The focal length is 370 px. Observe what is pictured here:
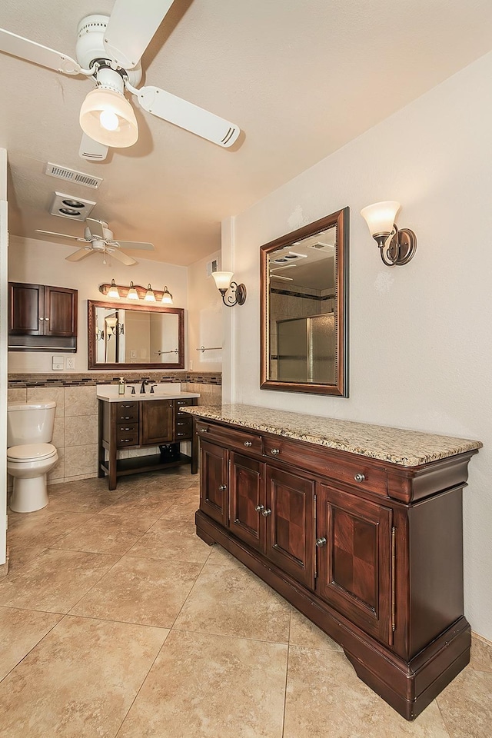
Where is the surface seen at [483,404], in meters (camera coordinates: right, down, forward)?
(1.02, 0.15, 1.58)

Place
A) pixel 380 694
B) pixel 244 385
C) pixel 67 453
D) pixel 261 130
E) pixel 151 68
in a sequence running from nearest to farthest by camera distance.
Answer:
pixel 380 694 → pixel 151 68 → pixel 261 130 → pixel 244 385 → pixel 67 453

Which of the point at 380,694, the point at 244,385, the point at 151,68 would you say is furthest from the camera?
the point at 244,385

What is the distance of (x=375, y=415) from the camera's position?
201 centimetres

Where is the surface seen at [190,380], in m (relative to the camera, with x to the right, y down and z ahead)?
(-0.73, 0.16, 4.83)

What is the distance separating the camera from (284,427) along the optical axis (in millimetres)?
1885

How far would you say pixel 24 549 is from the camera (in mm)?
2500

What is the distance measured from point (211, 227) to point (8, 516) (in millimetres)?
3128

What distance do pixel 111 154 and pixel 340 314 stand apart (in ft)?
5.64

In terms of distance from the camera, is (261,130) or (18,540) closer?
(261,130)

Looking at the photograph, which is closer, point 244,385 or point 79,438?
point 244,385

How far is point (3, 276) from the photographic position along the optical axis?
222cm

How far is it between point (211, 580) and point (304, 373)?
1375 mm

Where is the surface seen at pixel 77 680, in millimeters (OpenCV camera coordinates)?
(-666, 1230, 1449)

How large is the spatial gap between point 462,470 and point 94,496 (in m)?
3.20

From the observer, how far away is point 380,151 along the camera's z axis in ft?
6.57

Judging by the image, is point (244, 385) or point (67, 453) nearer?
point (244, 385)

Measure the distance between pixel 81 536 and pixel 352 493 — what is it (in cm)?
213

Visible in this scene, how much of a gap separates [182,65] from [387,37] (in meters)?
0.86

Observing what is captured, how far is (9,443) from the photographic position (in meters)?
3.41

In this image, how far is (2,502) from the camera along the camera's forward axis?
2193 millimetres

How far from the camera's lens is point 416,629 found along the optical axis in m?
1.35

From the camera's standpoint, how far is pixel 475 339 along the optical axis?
1.60m
